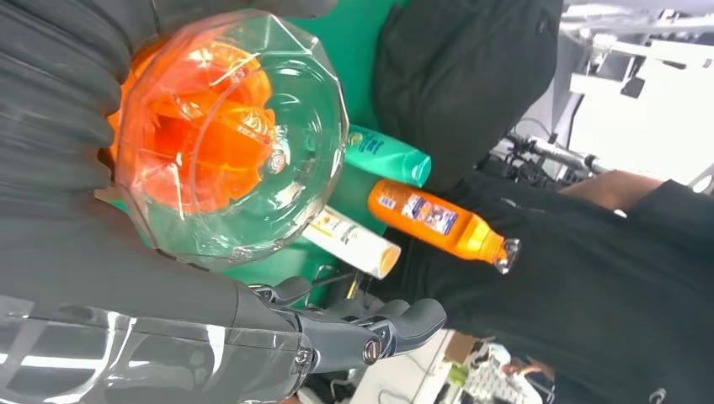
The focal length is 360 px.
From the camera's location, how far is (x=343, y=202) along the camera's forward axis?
62.7 centimetres

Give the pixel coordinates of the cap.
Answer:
[227, 135]
